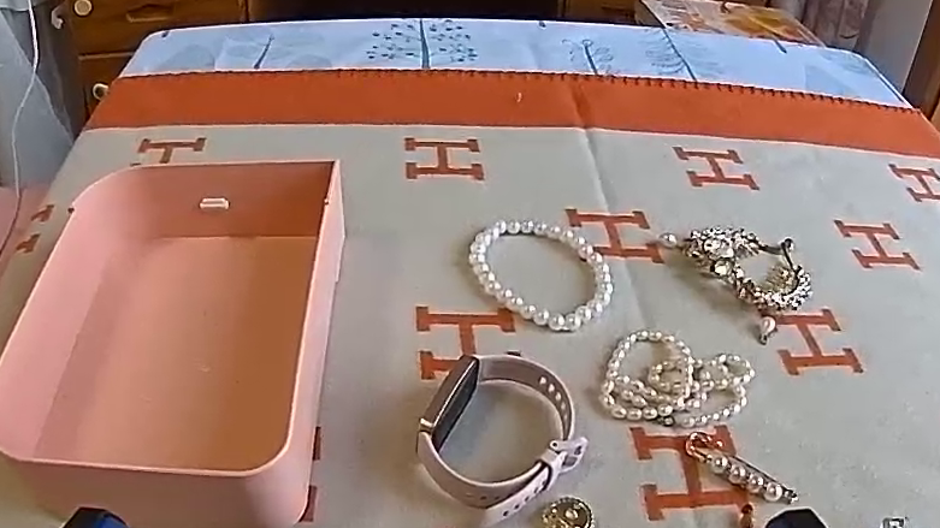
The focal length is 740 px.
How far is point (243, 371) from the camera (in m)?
0.32
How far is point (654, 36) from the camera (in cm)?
59.0
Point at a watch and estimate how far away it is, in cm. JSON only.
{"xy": [563, 455], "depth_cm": 27.6}
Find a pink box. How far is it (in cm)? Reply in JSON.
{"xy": [155, 379], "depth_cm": 31.5}
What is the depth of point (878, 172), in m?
0.45
